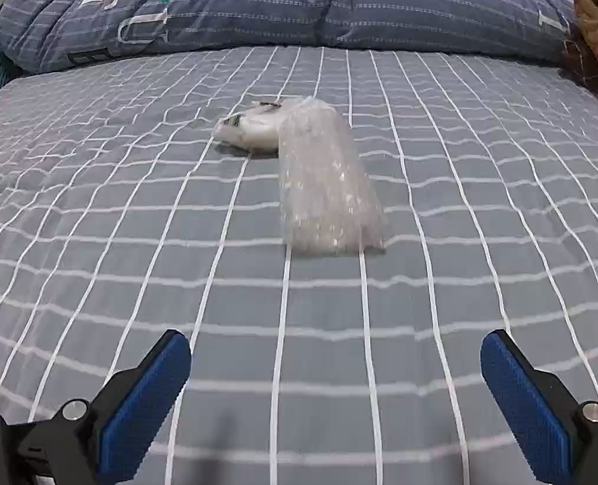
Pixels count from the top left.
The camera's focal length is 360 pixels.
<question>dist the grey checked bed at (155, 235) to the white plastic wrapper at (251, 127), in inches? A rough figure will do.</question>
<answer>Somewhere around 5 inches.</answer>
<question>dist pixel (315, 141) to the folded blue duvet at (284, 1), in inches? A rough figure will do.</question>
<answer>Somewhere around 21 inches.</answer>
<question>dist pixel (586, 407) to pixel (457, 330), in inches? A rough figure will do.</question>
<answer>Somewhere around 6 inches.</answer>
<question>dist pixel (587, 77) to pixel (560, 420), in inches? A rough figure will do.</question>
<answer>Somewhere around 34 inches.</answer>
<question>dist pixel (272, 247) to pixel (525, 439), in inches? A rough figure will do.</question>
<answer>Somewhere around 8 inches.</answer>
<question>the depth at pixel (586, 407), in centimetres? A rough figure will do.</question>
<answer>Estimated at 6 centimetres.</answer>
